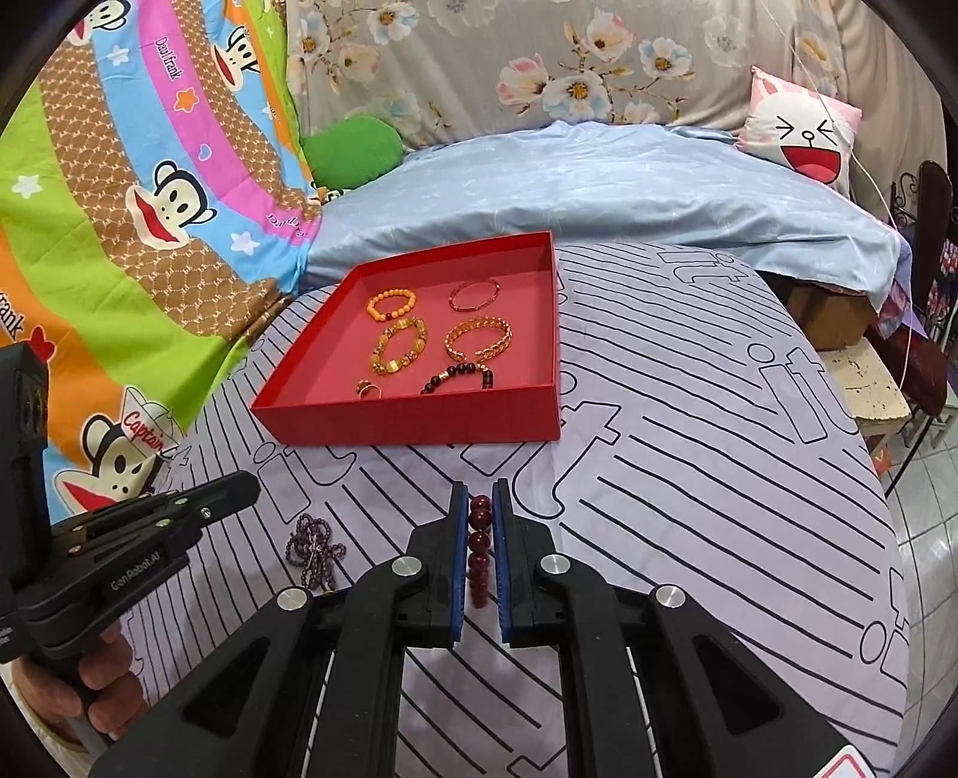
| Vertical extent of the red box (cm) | 5.1 |
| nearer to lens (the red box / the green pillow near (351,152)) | red box |
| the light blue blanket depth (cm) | 52.2 |
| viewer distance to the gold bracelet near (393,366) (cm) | 32.3 |
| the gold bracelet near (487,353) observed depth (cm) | 30.7 |
